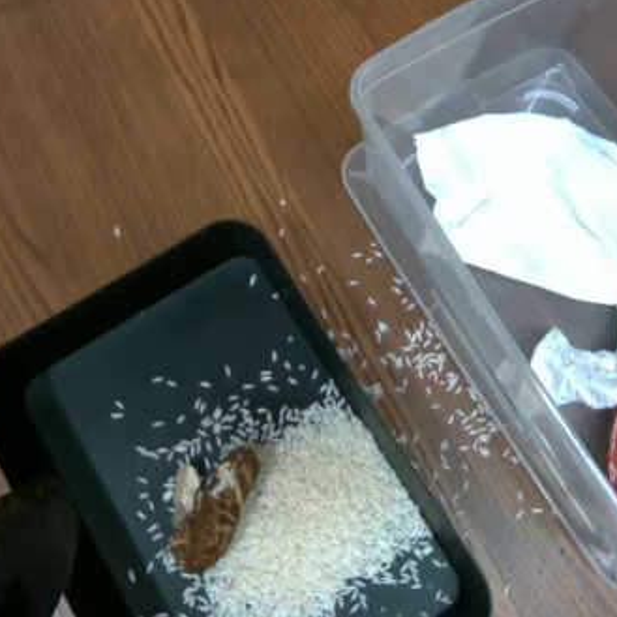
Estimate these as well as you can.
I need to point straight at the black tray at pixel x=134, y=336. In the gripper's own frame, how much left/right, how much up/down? 5.8 inches left / 4.6 inches down
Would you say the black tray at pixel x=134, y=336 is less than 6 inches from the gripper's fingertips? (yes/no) No
